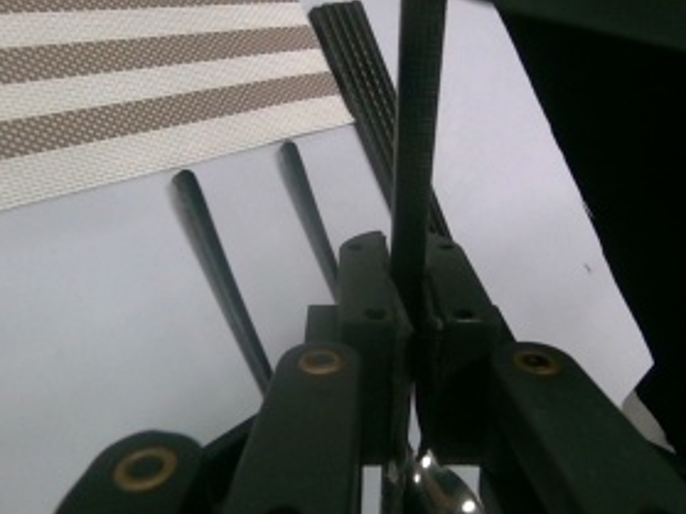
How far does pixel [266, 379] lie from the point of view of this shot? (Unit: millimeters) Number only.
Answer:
187
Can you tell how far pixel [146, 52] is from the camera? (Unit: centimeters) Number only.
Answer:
18.7
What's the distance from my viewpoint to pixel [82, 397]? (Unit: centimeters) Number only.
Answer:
15.3
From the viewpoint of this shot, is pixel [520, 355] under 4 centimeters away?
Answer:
no
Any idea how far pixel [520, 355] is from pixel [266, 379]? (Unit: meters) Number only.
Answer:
0.127
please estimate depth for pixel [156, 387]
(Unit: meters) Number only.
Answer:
0.165
